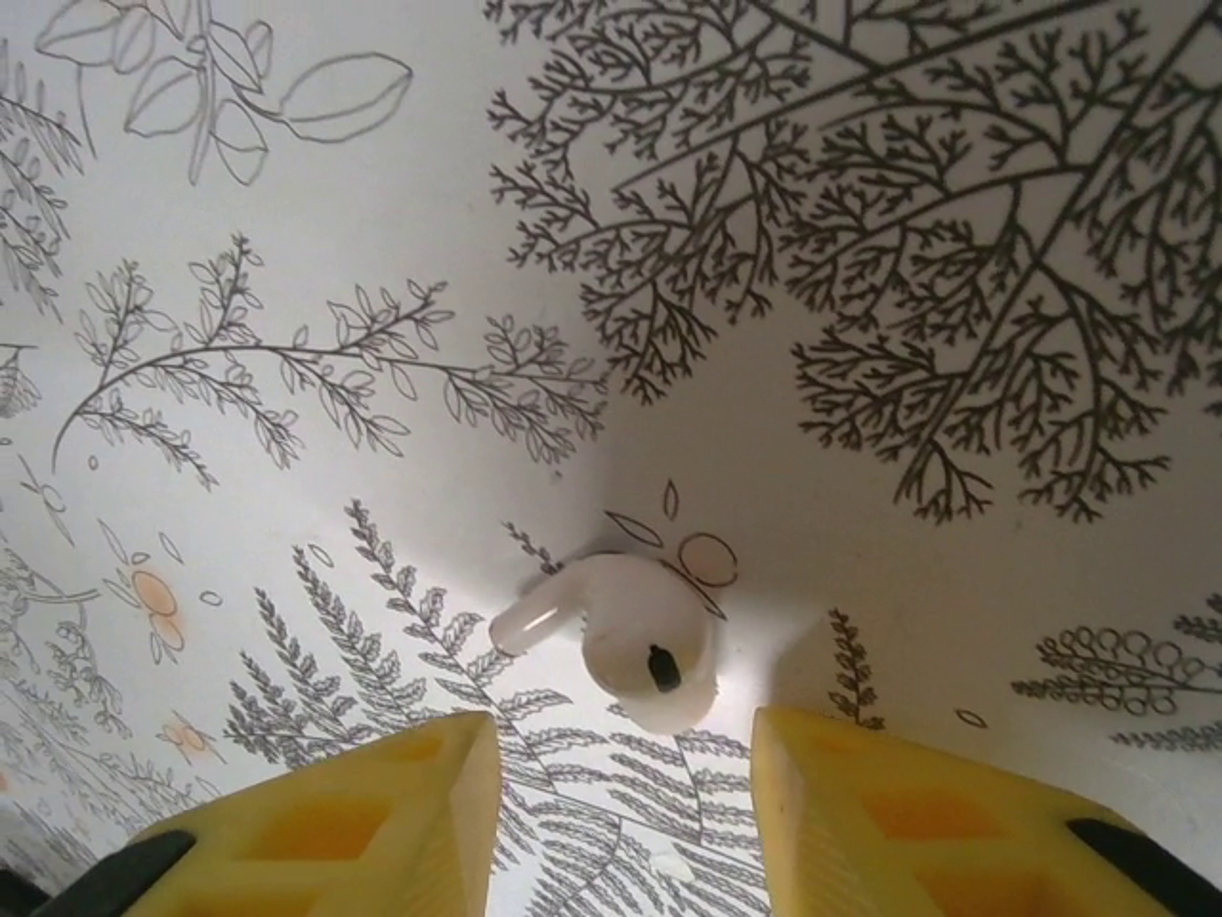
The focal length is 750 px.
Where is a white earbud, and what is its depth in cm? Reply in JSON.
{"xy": [646, 644], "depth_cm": 8.4}
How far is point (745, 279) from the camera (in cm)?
7.3
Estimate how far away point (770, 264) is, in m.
0.072
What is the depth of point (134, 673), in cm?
17.4
